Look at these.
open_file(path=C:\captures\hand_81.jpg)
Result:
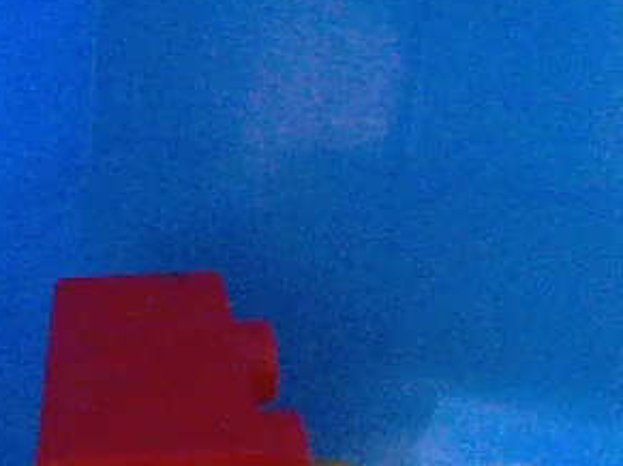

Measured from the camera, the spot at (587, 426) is 11.3 cm away.
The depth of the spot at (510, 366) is 11.2 cm.
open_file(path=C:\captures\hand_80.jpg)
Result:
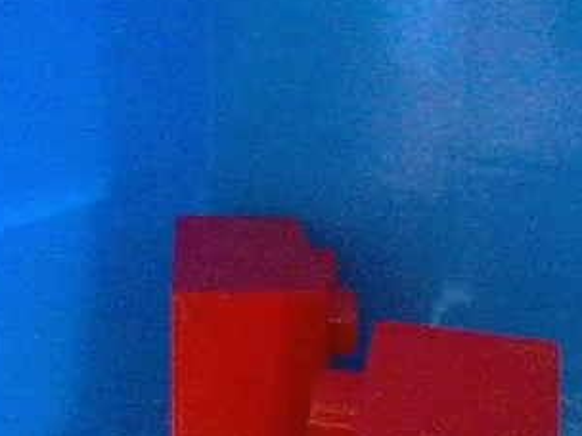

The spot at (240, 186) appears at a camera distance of 12.5 cm.
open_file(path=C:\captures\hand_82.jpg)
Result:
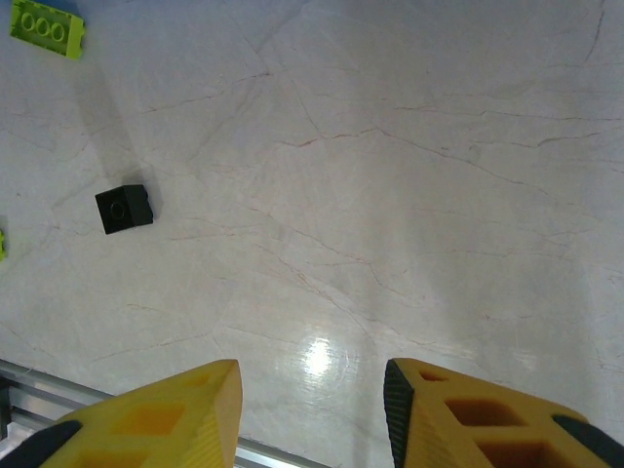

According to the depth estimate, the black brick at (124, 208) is 28.4 cm from the camera.
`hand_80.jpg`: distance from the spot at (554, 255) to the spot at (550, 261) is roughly 0.1 cm
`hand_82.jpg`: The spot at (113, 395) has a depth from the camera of 35.2 cm.
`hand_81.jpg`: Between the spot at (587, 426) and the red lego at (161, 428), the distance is 6.3 cm.
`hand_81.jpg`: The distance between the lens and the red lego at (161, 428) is 7.1 cm.
